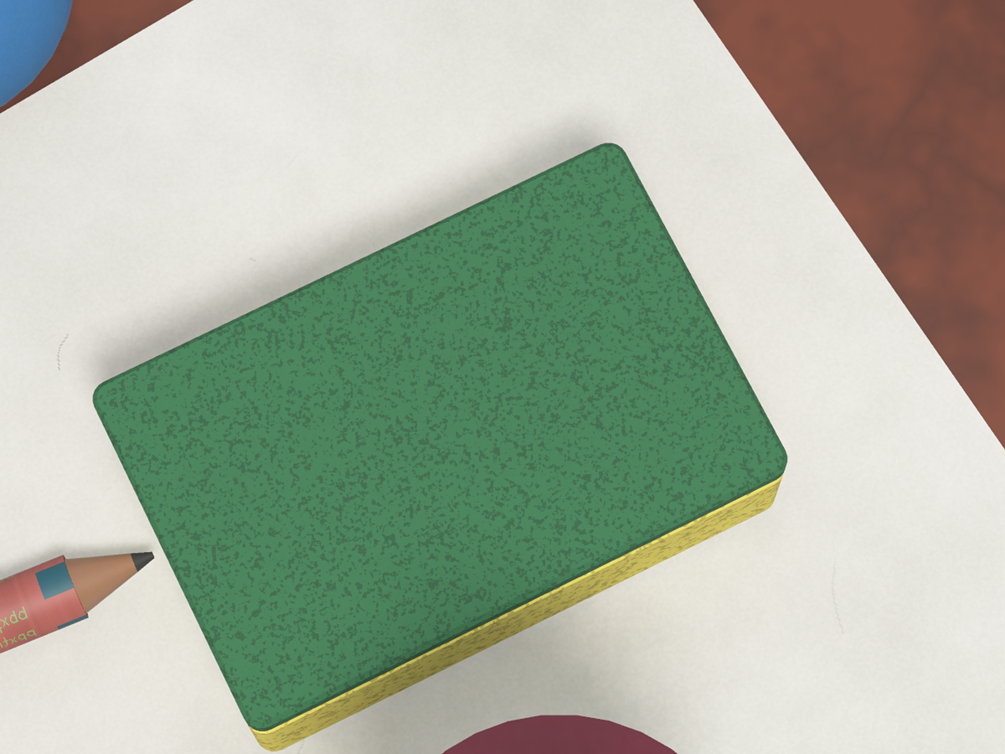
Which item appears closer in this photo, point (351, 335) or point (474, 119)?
point (351, 335)

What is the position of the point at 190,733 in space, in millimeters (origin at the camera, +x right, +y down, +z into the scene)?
(-61, 69, 607)

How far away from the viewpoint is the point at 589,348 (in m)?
0.592

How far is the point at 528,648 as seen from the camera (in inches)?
24.06

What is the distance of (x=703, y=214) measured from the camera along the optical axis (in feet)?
2.078

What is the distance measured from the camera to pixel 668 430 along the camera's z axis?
0.587 meters

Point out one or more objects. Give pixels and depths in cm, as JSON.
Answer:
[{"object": "sponge", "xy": [441, 445], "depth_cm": 58.7}]

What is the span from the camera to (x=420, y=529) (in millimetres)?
583

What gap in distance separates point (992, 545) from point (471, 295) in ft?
0.378

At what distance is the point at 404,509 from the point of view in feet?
1.916

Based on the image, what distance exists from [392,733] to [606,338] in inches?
3.47

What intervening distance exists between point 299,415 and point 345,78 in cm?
8.7

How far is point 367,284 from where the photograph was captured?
1.953ft

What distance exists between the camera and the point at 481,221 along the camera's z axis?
1.963 ft

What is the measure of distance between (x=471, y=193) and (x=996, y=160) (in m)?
0.107

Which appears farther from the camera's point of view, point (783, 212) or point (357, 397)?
point (783, 212)

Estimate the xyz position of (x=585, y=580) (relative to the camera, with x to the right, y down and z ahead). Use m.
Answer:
(0.016, 0.038, 0.592)

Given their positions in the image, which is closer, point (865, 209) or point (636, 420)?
point (636, 420)
